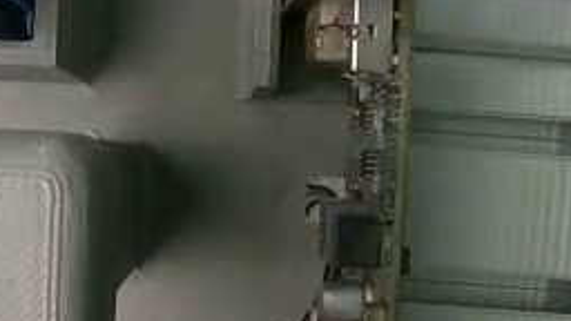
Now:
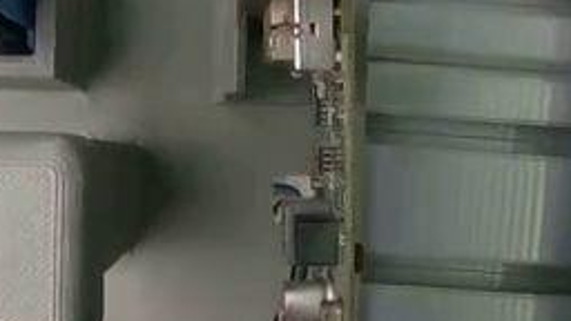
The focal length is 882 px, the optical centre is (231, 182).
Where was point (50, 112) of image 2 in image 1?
[50, 108]
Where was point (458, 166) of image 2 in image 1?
[502, 169]
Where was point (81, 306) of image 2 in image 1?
out of view
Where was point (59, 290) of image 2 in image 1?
out of view
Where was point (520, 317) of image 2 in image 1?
out of view
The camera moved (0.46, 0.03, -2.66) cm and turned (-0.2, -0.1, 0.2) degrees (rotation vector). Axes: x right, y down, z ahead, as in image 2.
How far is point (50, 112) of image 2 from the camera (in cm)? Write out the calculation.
Same point in image 1: (50, 108)
Lens distortion: small
Without the rotation = (50, 108) rotated by (0.2, 0.1, -0.2) degrees = (51, 106)
Shift in y = 106 − 112 = -6 px, too small to triangulate
Depth ≈ 24.1 cm
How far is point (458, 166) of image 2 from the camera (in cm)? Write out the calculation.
Same point in image 1: (502, 169)
Lens distortion: small
Without the rotation = (502, 169) rotated by (0.2, 0.1, -0.2) degrees = (504, 165)
Shift in x = 504 − 458 = 46 px
Pixels from centre = 504 − 231 = 273 px
Depth = (focal length × move right − pixels from centre × move ahead) / shift = (882 × 0.46 − 273 × (-2.66)) / 46 = (405.72 − (-726.18)) / 46 = 1131.9 / 46 = 24.6 cm
